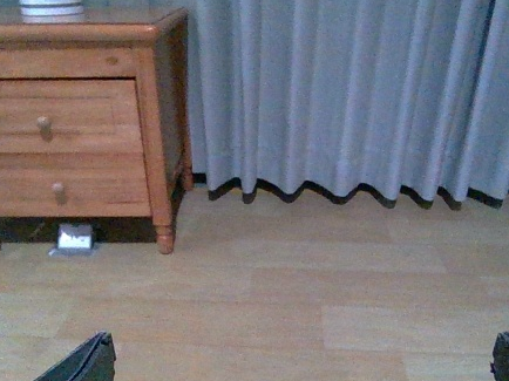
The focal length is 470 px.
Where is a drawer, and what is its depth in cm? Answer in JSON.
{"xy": [0, 116], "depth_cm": 90.1}
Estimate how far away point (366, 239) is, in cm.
118.7
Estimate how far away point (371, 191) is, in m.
1.428
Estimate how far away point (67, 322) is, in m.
0.911
